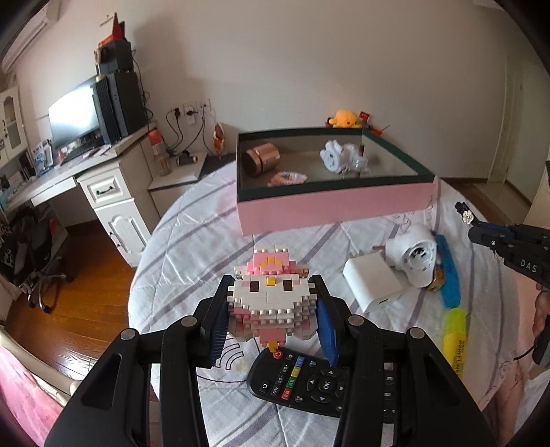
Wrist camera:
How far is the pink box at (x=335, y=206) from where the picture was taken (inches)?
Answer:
around 9.3 inches
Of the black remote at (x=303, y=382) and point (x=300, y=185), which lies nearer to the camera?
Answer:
the black remote at (x=303, y=382)
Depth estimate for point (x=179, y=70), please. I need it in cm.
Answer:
around 90.6 centimetres
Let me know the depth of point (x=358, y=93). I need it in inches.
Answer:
around 44.1 inches
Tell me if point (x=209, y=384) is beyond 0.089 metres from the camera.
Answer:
yep
